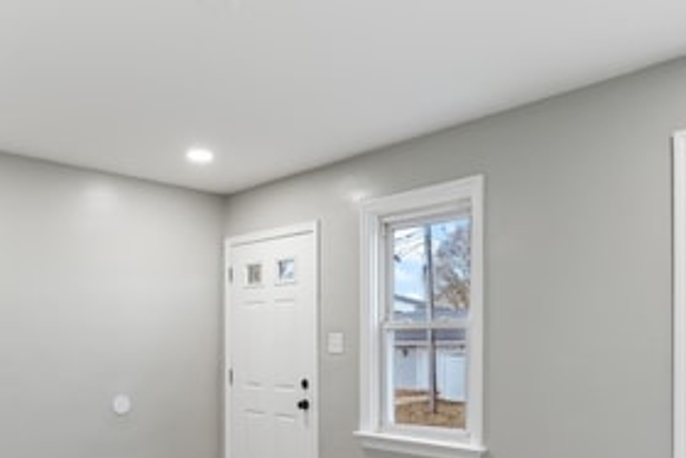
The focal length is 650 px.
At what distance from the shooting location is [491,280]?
140 inches

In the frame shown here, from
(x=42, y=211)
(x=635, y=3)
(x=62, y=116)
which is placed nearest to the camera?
(x=635, y=3)

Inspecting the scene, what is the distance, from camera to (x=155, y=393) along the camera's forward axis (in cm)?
469

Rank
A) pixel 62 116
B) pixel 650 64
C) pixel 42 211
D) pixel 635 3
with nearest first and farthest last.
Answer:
pixel 635 3
pixel 650 64
pixel 62 116
pixel 42 211

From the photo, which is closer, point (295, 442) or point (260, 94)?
point (260, 94)

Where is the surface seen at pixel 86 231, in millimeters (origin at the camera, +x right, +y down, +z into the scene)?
(-1771, 45, 4558)

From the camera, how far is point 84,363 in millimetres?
4375

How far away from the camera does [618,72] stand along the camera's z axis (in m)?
3.16

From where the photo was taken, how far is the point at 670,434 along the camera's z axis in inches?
108

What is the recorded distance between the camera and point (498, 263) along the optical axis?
11.6ft

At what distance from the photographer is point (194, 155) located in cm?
436

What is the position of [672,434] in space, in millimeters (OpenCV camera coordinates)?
(1421, 895, 2731)

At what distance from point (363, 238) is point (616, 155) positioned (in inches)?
63.7

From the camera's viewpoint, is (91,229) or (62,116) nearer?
(62,116)

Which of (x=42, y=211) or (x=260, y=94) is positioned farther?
(x=42, y=211)

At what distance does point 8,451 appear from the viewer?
3934 mm

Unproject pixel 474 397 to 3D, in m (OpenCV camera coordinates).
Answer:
(0.72, 0.94, 3.49)

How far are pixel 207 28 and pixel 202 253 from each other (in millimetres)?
2658

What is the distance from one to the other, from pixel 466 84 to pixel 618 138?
29.4 inches

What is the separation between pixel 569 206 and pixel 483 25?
1.02 metres

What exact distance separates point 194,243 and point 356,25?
2.81 meters

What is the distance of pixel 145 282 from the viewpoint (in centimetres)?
479

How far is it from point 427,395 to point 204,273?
213cm
